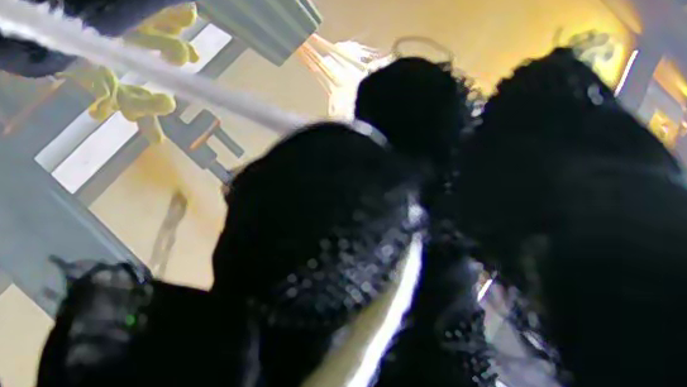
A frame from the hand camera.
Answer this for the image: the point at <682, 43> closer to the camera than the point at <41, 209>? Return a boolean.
False

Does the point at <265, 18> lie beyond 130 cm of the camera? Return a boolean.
False

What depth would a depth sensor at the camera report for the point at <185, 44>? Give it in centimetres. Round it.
61 cm.

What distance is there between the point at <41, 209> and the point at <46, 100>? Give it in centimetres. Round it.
9 cm.

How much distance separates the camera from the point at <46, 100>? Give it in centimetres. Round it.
54 cm.

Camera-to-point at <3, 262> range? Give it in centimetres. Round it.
50 cm.

